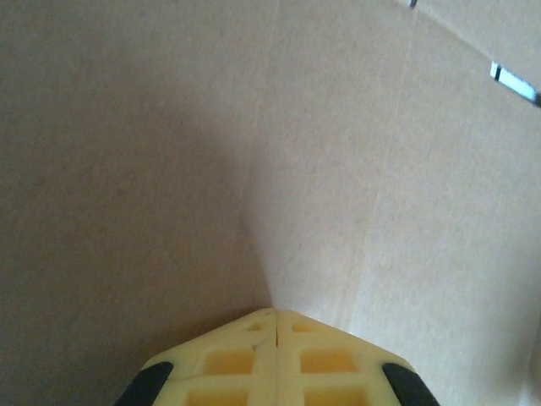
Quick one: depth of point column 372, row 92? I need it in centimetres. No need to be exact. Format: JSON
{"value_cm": 10}

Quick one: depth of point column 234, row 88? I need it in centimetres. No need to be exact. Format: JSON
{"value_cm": 8}

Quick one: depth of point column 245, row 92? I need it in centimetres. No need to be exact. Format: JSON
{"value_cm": 8}

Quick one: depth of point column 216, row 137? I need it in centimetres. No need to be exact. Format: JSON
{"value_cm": 8}

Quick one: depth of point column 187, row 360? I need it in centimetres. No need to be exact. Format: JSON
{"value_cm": 7}

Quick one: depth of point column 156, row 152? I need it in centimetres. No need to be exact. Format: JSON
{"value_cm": 7}

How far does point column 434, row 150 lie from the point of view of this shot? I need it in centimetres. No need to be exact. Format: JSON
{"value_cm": 13}

